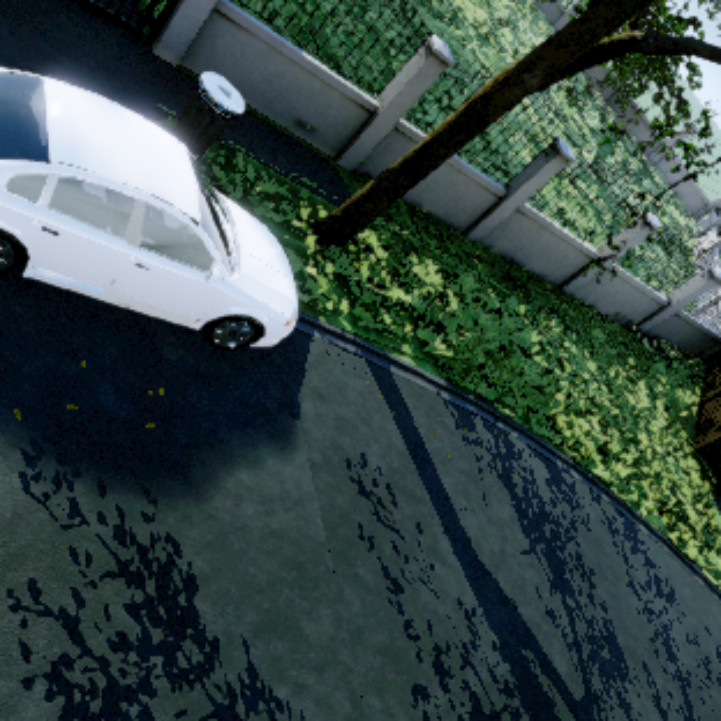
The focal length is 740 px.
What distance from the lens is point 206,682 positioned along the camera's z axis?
6146 mm

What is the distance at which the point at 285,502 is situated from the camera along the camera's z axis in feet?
26.7

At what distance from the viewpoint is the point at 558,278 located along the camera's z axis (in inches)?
729

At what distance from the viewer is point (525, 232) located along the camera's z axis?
16908mm

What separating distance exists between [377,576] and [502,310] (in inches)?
318

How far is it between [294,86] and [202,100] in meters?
3.08

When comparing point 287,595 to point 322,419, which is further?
point 322,419

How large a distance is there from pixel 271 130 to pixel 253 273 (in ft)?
16.6

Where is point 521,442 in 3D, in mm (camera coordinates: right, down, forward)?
(2806, 1511, 12991)

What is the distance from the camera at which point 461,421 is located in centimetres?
1193

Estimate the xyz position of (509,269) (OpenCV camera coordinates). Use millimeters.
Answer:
(3308, -1899, 17173)

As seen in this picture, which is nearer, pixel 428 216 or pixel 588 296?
pixel 428 216

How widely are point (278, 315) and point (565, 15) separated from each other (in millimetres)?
34400

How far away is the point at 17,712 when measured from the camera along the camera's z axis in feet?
16.4

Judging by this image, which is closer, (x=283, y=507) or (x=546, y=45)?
(x=283, y=507)

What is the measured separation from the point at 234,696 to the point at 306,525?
7.44ft

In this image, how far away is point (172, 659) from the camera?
19.9ft

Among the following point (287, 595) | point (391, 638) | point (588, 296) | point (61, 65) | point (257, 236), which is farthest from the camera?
point (588, 296)

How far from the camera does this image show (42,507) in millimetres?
6116

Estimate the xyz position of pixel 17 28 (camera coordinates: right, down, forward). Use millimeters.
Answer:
(-4198, -3940, 9637)

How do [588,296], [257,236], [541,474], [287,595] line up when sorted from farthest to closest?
[588,296] > [541,474] > [257,236] > [287,595]

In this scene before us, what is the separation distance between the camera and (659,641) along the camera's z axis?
12.3 meters

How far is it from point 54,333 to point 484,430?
722 cm
